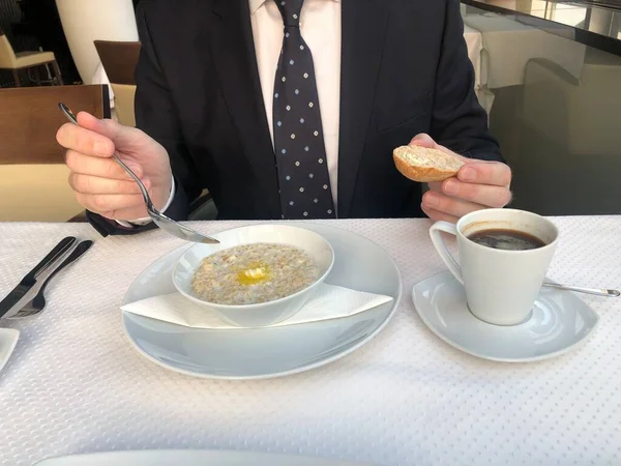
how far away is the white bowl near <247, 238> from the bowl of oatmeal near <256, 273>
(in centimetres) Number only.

7.7

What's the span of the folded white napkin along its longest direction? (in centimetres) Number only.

24.7

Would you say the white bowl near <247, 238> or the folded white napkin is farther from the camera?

white bowl

